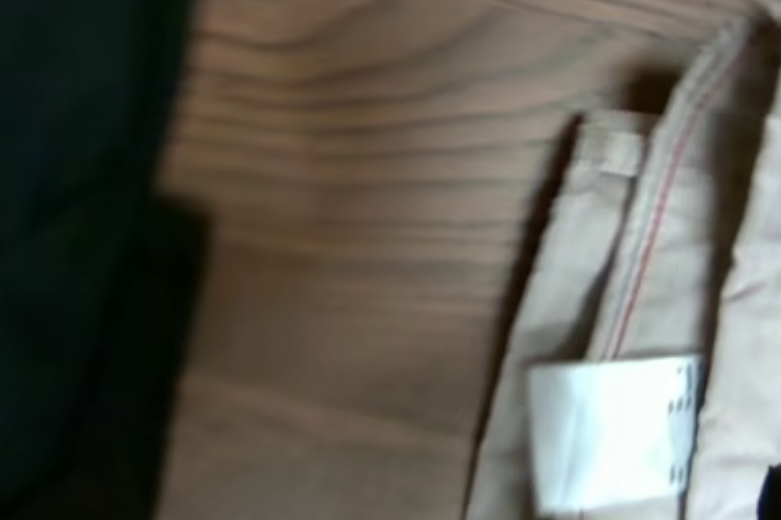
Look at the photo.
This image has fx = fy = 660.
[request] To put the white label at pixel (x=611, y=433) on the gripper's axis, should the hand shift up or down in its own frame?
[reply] Down.
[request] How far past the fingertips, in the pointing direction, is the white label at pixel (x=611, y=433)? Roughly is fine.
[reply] 6cm.
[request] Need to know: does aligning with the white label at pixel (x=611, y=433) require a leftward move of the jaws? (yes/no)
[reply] No.
